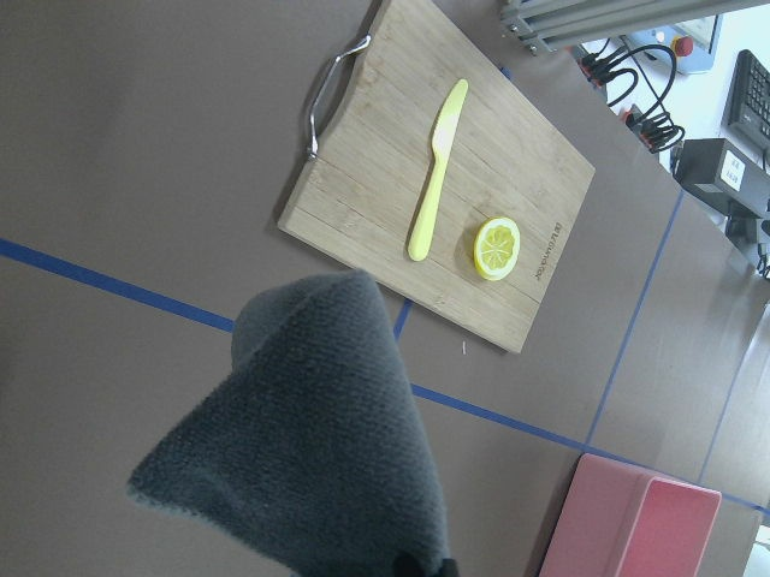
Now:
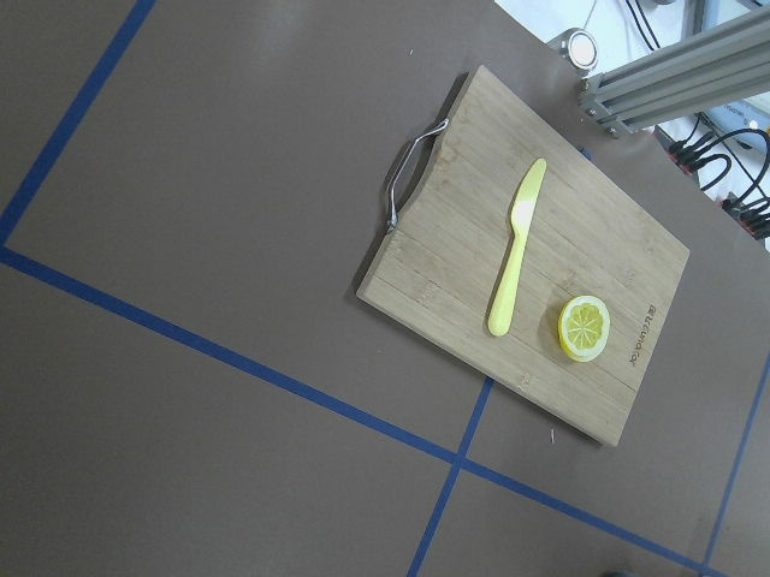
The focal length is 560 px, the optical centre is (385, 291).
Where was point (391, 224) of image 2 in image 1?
[312, 151]
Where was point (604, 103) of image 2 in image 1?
[526, 20]
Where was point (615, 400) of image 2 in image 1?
[520, 313]
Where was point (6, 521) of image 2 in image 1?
out of view
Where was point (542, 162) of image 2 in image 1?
[463, 83]
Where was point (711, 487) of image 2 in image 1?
[596, 380]
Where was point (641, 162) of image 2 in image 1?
[557, 81]
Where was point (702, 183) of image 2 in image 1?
[609, 97]
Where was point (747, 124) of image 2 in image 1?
[655, 36]
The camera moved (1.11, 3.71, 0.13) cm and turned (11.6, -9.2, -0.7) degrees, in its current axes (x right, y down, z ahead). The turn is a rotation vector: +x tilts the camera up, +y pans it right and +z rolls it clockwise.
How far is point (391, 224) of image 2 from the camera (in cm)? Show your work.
Match in image 1: (312, 151)
Lens distortion: small
With the camera's turn undone = (312, 151) rotated by (-11.6, 9.2, 0.7) degrees = (404, 268)
Disparity in y = 268 - 224 = 44 px
Pixels from centre = 268 - 291 = -23 px
Depth = (focal length × move down - pixels from centre × move ahead) / disparity = (560 × 3.71 - (-23) × 0.13) / 44 = (2077.6 - (-2.99)) / 44 = 2080.59 / 44 = 47.3 cm
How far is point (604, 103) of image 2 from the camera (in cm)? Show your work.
Match in image 1: (526, 20)
Lens distortion: small
With the camera's turn undone = (526, 20) rotated by (-11.6, 9.2, 0.7) degrees = (615, 141)
Disparity in y = 141 - 103 = 38 px
Pixels from centre = 141 - 291 = -150 px
Depth = (focal length × move down - pixels from centre × move ahead) / disparity = (560 × 3.71 - (-150) × 0.13) / 38 = (2077.6 - (-19.5)) / 38 = 2097.1 / 38 = 55.2 cm
